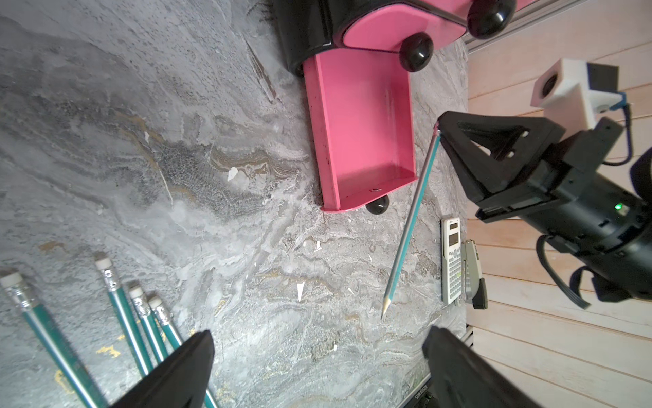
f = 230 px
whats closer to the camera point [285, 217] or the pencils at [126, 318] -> The pencils at [126, 318]
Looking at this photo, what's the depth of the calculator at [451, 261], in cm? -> 48.7 centimetres
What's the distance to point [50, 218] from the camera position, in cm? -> 12.8 centimetres
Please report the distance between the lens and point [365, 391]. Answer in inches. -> 12.5 inches
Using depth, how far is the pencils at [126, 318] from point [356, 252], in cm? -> 23.3 centimetres
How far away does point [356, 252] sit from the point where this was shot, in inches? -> 11.9 inches
